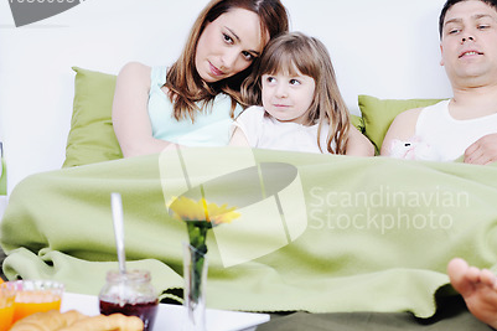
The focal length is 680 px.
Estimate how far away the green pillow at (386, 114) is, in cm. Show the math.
Edge pixels: (357, 99), (444, 99)
Physical size ≈ 28.2 cm
Size in the image = 444 - 357 = 87 px
Distance from the camera = focal length × physical size / size in the image = 680 × 28.2 / 87 = 220.4 cm
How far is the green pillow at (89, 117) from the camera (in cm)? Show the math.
Edge pixels: (99, 71), (90, 164)
Physical size ≈ 28.7 cm
Size in the image = √((99 - 90)² + (164 - 71)²) = 93 px
Distance from the camera = focal length × physical size / size in the image = 680 × 28.7 / 93 = 209.8 cm
